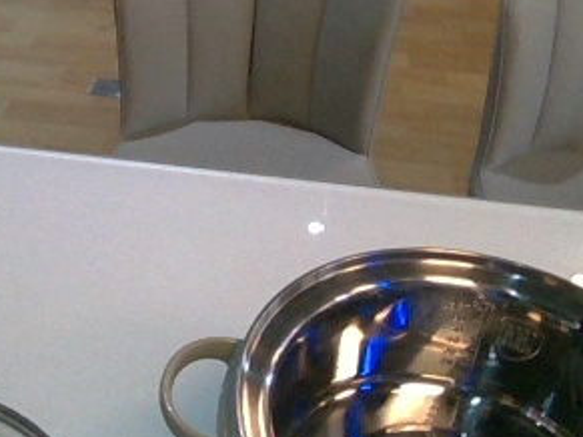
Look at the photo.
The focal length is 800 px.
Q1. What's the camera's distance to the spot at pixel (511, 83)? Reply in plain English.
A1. The range from the camera to the spot at pixel (511, 83) is 134.7 cm.

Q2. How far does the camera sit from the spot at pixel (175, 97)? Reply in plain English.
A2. From the lens, the spot at pixel (175, 97) is about 143.6 cm away.

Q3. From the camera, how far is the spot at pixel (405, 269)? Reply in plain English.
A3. The distance between the lens and the spot at pixel (405, 269) is 47.6 cm.

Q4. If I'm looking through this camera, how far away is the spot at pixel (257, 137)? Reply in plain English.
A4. Looking through the camera, the spot at pixel (257, 137) is about 143.9 cm away.

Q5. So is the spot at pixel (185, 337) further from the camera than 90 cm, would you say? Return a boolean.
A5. false

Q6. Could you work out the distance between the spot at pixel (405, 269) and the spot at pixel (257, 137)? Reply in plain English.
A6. The vector from the spot at pixel (405, 269) to the spot at pixel (257, 137) has a length of 98.7 cm.

